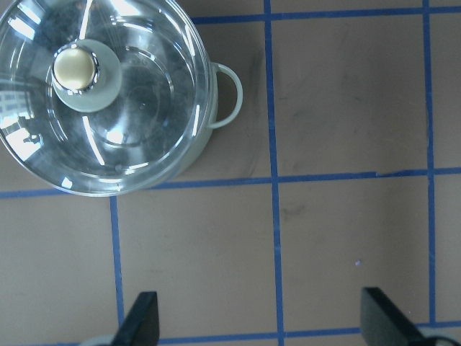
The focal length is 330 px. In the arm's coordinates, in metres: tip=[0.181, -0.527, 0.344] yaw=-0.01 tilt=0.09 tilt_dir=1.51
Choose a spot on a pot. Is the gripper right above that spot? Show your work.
Pot: at (109, 86)
Where the gripper would land: (240, 210)
Gap right in the picture ≈ -0.126 m
Gap up in the picture ≈ 0.144 m
Picture right, in the arm's axes = (cos(yaw), sin(yaw)) = (cos(-0.01), sin(-0.01)) = (1.000, -0.010)
Picture up, in the arm's axes = (-sin(yaw), cos(yaw)) = (0.010, 1.000)
Move = gap right × picture right + gap up × picture up = -0.126 × (1.000, -0.010) + 0.144 × (0.010, 1.000) = (-0.125, 0.145) m
Target = tip + move = (0.181, -0.527) + (-0.125, 0.145) = (0.056, -0.382) m
Distance to move = √((-0.125)² + 0.145²) = 0.191 m
Lined up (within 0.02 m)? 0.191 ≥ 0.02, so no
